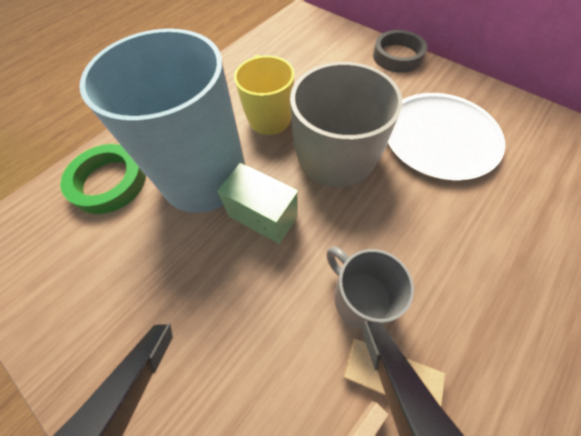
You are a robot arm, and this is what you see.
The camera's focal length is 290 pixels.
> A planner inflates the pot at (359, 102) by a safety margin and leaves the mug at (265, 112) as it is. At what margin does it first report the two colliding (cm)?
roughly 2.3cm
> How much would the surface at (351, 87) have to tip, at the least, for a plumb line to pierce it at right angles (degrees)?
roughly 88°
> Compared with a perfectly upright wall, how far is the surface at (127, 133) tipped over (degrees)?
roughly 1°
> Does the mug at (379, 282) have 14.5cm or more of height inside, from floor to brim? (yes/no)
no
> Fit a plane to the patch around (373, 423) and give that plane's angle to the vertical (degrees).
roughly 90°
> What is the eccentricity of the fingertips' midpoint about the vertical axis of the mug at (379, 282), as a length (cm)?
roughly 10.6cm
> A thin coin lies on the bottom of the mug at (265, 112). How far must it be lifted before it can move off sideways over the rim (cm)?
roughly 8.0cm
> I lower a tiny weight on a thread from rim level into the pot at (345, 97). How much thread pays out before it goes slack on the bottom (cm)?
roughly 10.2cm
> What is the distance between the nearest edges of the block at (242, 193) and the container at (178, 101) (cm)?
roughly 0.9cm
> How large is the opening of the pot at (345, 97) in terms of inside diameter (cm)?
roughly 12.6cm
